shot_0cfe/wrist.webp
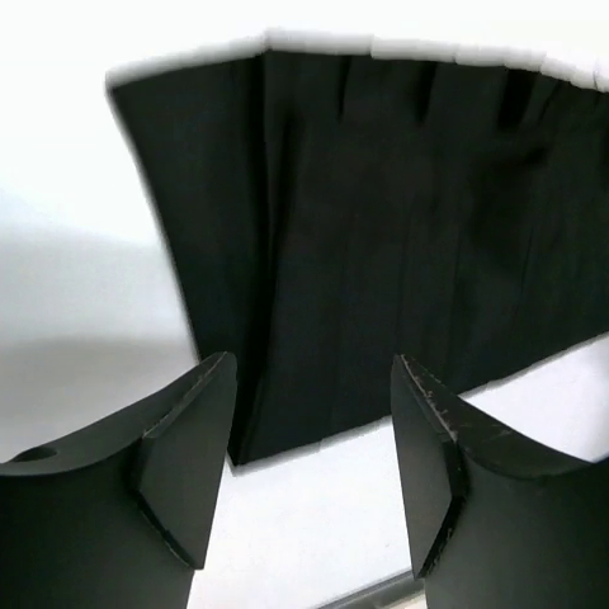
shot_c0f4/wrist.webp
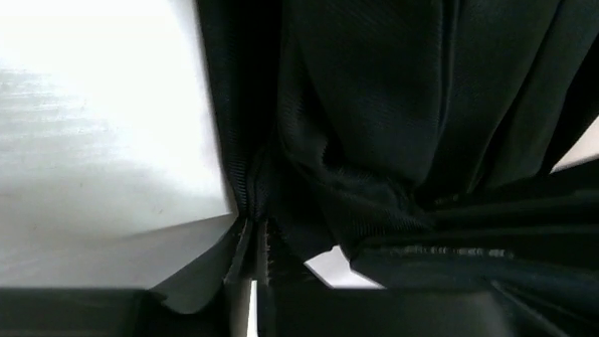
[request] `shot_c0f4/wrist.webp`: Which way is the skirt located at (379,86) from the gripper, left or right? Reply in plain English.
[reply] The skirt located at (379,86)? right.
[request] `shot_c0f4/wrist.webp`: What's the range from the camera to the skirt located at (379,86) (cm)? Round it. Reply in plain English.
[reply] 11 centimetres from the camera.
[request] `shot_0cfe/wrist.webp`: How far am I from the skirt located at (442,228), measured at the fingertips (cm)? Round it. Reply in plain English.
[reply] 18 centimetres from the fingertips.
